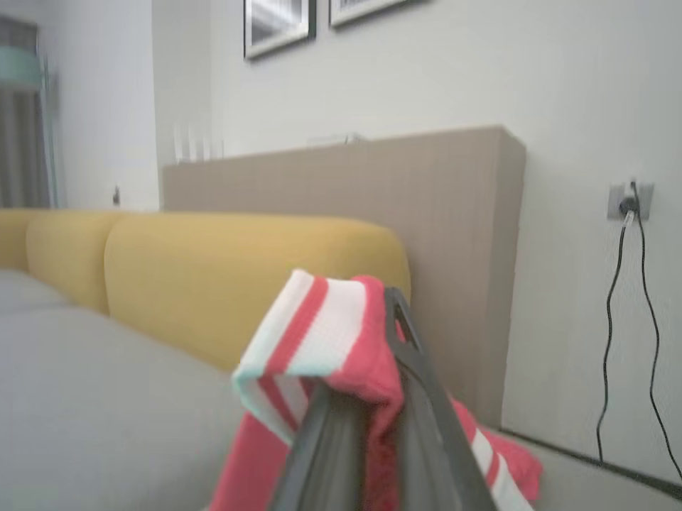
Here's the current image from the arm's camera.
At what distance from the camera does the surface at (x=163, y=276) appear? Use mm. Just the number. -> 1032
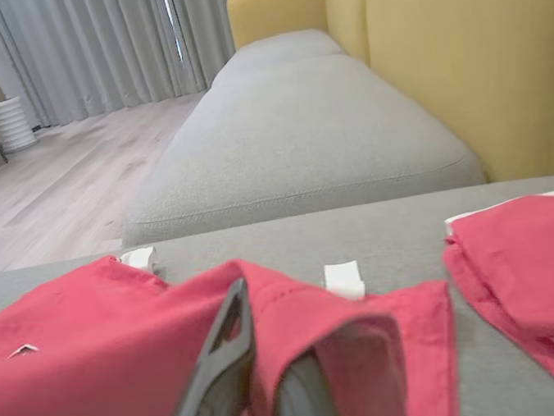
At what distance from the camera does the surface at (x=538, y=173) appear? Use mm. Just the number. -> 535
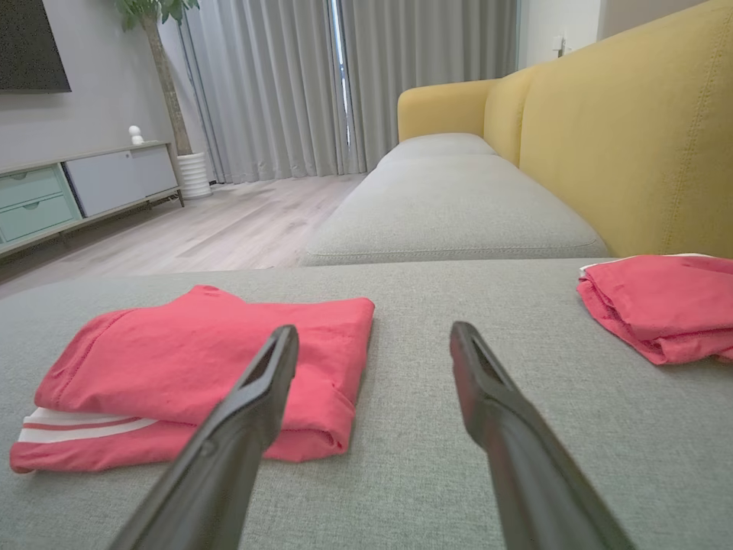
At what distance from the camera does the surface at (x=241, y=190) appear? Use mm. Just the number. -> 3477
